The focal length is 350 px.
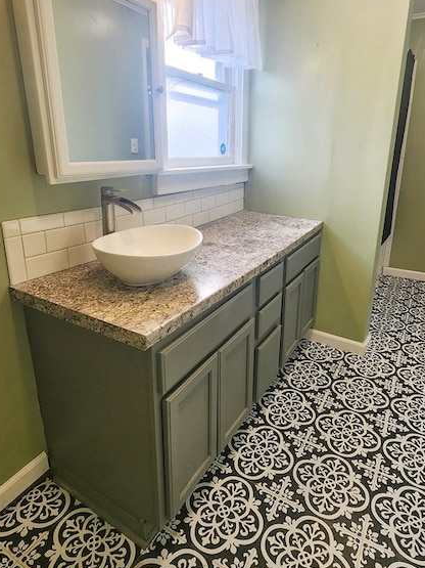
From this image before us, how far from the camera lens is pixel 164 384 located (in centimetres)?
114

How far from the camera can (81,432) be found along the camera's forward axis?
144 centimetres

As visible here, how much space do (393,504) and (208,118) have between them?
2.13 m

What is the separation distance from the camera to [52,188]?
1.37 m

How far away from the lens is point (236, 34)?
5.96 ft

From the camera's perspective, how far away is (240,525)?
143 cm

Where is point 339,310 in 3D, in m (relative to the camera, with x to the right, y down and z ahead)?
(0.88, 0.17, 2.36)

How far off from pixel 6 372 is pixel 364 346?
2000mm

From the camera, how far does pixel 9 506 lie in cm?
157

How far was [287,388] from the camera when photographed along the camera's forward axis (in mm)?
2106

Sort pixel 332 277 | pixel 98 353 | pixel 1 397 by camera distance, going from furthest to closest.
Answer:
pixel 332 277 → pixel 1 397 → pixel 98 353

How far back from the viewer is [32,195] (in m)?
1.32

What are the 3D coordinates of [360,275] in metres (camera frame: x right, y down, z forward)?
(0.96, -0.06, 2.20)

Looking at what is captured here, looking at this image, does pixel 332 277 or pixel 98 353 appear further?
pixel 332 277

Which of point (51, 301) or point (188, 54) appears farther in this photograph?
point (188, 54)

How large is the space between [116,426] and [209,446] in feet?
1.36

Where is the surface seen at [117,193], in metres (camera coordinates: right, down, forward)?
(-0.38, -0.39, 1.50)

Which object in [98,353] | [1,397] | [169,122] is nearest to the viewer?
[98,353]

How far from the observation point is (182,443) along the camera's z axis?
1320mm

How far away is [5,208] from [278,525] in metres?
1.51

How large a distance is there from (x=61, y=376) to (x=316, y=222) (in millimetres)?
1609

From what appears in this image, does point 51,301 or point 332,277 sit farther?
point 332,277

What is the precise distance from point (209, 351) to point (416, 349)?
1815 mm
